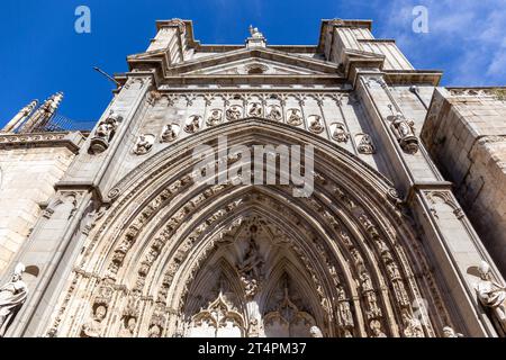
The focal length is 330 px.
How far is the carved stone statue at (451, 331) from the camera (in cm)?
539.1
